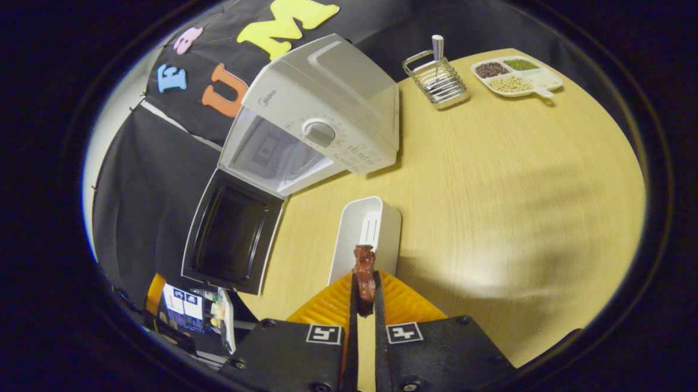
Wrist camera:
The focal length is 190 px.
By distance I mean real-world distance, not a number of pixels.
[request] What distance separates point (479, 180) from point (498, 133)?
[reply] 91 millimetres
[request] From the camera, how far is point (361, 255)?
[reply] 145 millimetres
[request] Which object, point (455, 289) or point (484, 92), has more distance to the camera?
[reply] point (484, 92)
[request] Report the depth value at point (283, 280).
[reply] 411 millimetres
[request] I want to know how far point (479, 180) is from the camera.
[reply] 192 millimetres
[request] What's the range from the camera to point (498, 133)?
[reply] 187 millimetres
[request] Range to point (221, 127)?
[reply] 864 millimetres
